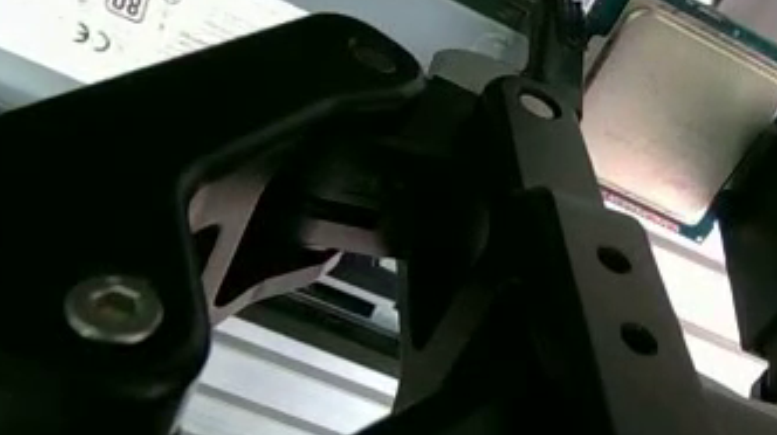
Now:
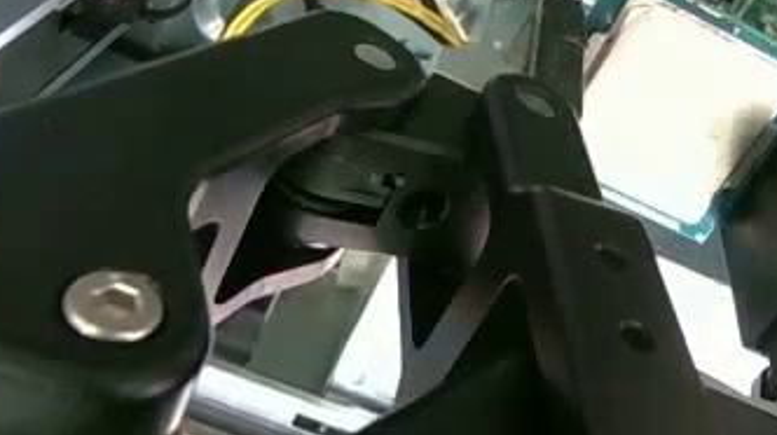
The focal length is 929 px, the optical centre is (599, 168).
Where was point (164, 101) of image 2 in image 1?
on the gripper
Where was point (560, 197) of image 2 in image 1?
on the gripper
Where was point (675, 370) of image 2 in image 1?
on the gripper
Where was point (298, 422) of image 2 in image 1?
out of view
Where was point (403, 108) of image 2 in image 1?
on the gripper
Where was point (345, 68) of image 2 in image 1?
on the gripper
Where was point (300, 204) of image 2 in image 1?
on the gripper
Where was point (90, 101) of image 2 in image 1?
on the gripper
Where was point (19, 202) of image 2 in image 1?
on the gripper
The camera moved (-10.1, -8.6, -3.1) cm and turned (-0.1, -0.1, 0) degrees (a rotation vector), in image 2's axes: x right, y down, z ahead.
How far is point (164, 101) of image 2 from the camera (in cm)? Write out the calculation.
In image 1: it moves with the camera, so can't triangulate
Estimated depth ≈ 8.5 cm
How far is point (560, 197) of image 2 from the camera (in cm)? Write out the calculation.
In image 1: it moves with the camera, so can't triangulate
Estimated depth ≈ 9.3 cm
